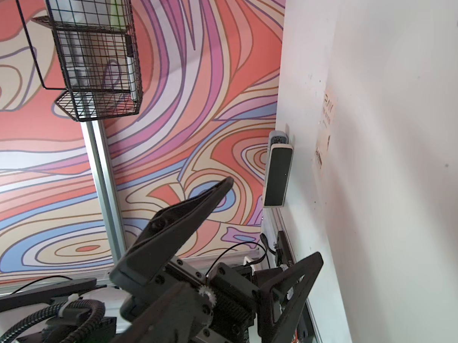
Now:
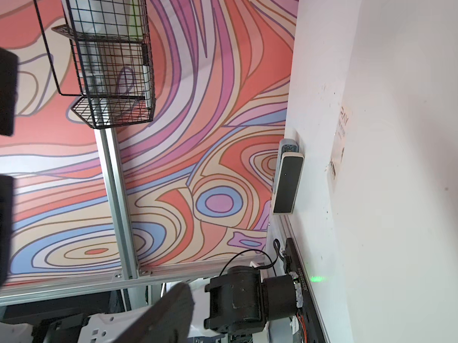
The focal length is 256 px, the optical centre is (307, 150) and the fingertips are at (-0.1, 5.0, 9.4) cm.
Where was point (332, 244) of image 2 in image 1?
[321, 234]
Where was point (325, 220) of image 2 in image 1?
[314, 210]
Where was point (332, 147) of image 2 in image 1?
[318, 136]
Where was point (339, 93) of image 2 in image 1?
[324, 81]
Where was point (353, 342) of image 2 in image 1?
[349, 337]
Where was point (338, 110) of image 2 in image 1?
[322, 98]
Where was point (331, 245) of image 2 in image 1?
[320, 235]
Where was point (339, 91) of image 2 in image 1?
[324, 78]
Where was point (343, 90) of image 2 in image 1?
[327, 76]
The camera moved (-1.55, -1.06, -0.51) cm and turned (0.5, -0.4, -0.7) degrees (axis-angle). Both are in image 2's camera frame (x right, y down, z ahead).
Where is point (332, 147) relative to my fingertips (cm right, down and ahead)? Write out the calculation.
Match in image 1: (318, 136)
Lens distortion: small, but non-square pixels can throw off triangulation
Depth ≈ 32.7 cm
Right of the camera = (x − centre x) × depth / focal length = (332 − 307) × 32.7 / 256 = 3.2 cm
Down from the camera = (y − centre y) × depth / focal length = (147 − 150) × 32.7 / 256 = -0.4 cm
Offset = (right, down, depth) − fingertips = (3.2, -0.4, 32.7) − (-0.1, 5.0, 9.4) = (3.3, -5.4, 23.3) cm
Is that point where the fingertips would close? no
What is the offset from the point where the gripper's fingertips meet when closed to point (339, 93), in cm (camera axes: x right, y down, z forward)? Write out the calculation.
Match in image 1: (324, 81)
Lens distortion: small
Without the rotation = (324, 81) rotated by (-0.5, 0.4, 0.7) degrees = (327, 84)
Parallax in x = 327 − 339 = -12 px
Pixels from centre = 327 − 307 = 20 px
Depth = (focal length × move right − pixels from centre × move ahead) / parallax = (256 × (-1.55) − 20 × (-0.51)) / (-12) = (-396.8 − (-10.2)) / (-12) = -386.6 / (-12) = 32.2 cm
Right of the camera ≈ 4.0 cm
Down from the camera ≈ -6.7 cm
Offset = (right, down, depth) − fingertips = (4.0, -6.7, 32.2) − (-0.1, 5.0, 9.4) = (4.1, -11.7, 22.8) cm
Is that point where the fingertips would close? no
